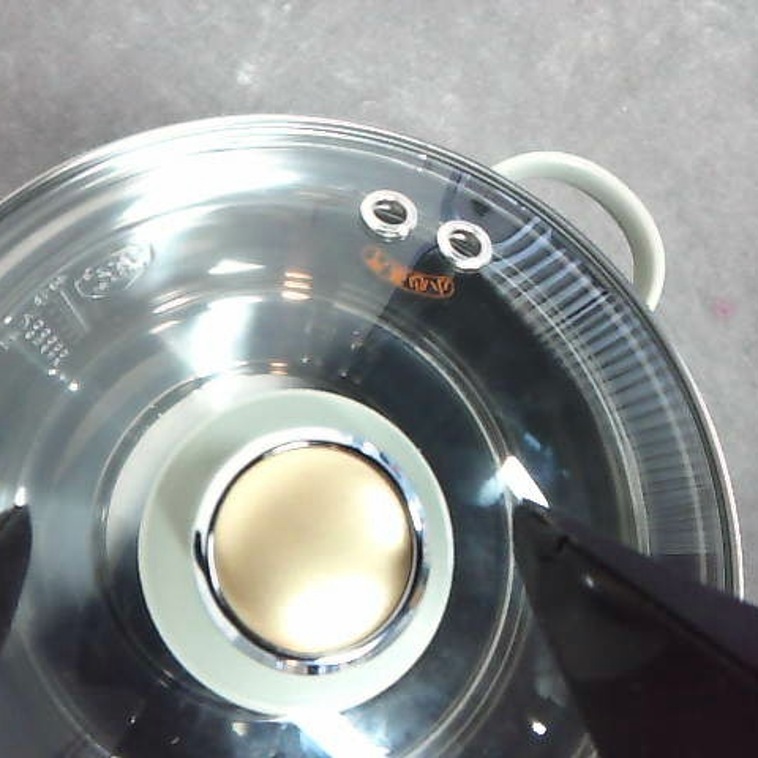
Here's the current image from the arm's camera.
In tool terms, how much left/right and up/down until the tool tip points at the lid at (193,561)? 0.7in to the left / 0.6in down
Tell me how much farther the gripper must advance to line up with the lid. 0.4in
